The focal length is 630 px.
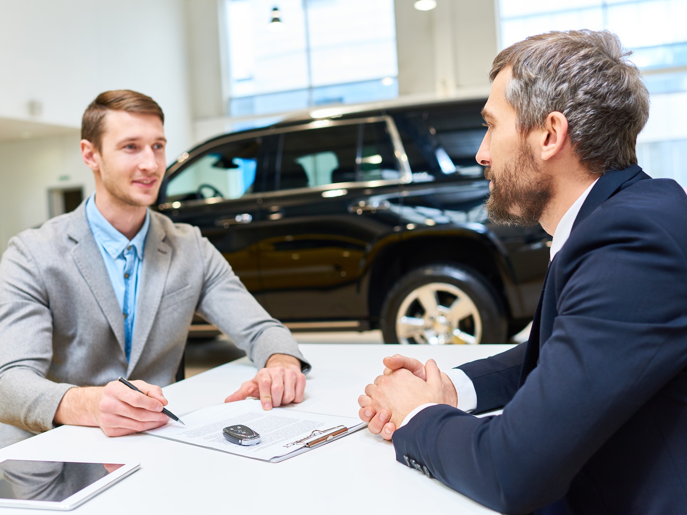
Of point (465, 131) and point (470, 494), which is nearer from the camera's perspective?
point (470, 494)

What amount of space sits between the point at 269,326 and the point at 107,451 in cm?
75

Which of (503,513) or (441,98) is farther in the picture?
(441,98)

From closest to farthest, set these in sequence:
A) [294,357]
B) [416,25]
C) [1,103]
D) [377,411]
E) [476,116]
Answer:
[377,411] → [294,357] → [476,116] → [1,103] → [416,25]

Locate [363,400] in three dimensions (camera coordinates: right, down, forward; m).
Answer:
(0.04, 0.25, 1.12)

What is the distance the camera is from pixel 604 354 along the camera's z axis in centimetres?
73

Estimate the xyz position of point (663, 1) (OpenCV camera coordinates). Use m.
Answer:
(5.51, -4.40, 10.70)

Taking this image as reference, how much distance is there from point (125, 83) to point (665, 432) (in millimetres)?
12311

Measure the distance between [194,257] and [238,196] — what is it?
8.01 feet

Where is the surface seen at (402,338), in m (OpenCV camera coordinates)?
(0.37, 0.51, 3.93)

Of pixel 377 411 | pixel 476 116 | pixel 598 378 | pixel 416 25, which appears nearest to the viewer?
pixel 598 378

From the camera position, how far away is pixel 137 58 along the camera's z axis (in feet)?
39.5

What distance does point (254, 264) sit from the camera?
4145 mm

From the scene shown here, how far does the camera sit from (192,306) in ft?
6.07

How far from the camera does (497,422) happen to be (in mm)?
798

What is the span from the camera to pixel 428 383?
109 centimetres

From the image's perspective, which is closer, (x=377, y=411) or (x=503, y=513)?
(x=503, y=513)

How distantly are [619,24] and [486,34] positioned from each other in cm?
229

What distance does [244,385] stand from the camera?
53.1 inches

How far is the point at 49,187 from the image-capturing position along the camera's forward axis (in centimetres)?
1172

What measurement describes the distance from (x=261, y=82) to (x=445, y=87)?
4.03 metres

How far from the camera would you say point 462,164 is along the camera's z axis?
148 inches

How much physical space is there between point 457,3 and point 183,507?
11929mm
